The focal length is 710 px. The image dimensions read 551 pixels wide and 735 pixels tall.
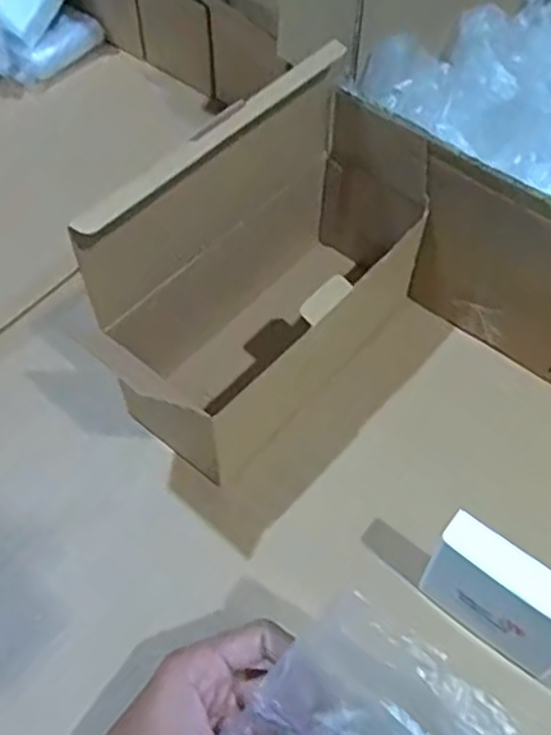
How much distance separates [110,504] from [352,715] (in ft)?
0.720

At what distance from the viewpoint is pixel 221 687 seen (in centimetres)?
35.0

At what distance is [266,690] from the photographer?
0.341 m

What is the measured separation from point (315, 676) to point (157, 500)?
0.181 meters

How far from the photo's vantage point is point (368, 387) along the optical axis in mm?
517

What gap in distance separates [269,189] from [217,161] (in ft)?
0.216

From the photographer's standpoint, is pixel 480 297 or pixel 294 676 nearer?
pixel 294 676

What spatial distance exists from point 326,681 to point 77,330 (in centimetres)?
31.6

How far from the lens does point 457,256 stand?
49.3 cm

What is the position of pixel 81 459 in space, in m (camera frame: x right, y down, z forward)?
(-0.132, 0.062, 0.488)

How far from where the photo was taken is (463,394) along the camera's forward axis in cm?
51.0

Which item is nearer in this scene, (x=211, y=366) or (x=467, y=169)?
(x=467, y=169)

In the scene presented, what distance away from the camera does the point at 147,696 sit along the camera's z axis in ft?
1.135

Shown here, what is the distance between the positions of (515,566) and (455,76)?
344mm

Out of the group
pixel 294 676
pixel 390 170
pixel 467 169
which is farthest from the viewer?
pixel 390 170

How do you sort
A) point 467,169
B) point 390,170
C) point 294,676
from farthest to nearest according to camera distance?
1. point 390,170
2. point 467,169
3. point 294,676

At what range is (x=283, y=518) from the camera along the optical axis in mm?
463

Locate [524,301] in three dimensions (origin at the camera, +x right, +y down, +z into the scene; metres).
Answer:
(0.171, -0.046, 0.486)

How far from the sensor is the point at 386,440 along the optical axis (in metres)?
0.496

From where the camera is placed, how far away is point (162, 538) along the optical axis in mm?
458

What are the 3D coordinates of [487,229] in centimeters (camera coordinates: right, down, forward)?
(13.7, -8.9, 45.7)

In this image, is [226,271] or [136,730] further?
[226,271]

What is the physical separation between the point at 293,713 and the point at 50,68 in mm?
636
